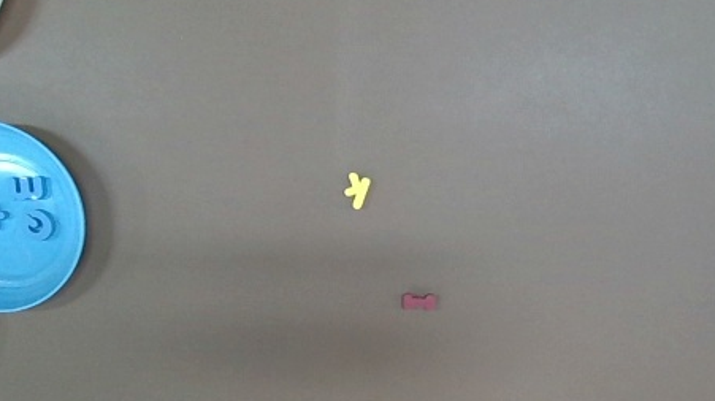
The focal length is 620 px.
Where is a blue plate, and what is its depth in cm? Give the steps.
Location: (8, 214)
Edge pixels: (9, 126), (9, 311)
Apparent size = 311 - 126 = 185 px
True size ~ 19.2 cm
Distance = focal length * true size / apparent size = 620 * 19.2 / 185 = 64.3 cm
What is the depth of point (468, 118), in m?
0.614
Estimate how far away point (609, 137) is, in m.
0.613
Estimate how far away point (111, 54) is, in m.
0.613
